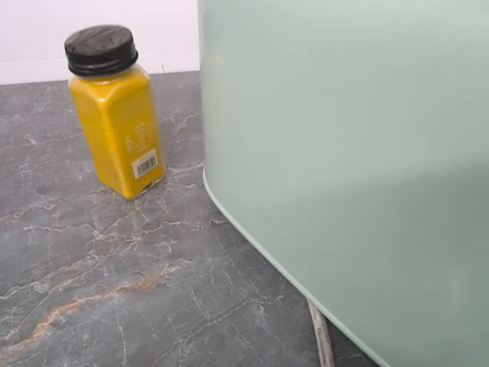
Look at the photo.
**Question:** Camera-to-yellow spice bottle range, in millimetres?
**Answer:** The picture puts the yellow spice bottle at a depth of 242 mm.

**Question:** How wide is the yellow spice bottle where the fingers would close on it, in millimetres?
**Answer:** Edge to edge, the yellow spice bottle spans 53 mm.

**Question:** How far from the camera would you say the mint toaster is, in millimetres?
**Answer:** The camera sees the mint toaster at a depth of 104 mm.

